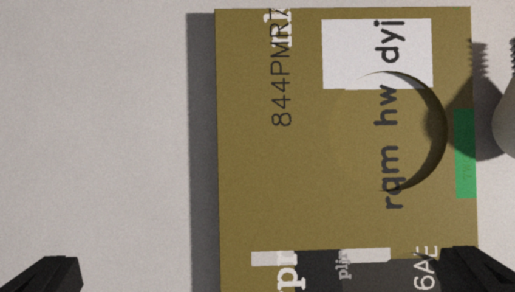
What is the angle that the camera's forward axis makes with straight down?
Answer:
3°
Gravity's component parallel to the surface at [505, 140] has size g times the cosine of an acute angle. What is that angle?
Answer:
7°
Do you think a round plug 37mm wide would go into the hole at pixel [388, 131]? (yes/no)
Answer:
yes
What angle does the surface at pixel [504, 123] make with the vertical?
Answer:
12°
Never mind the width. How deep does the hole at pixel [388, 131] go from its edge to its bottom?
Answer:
4mm
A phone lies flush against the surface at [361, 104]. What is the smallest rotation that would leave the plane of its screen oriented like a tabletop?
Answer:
0°
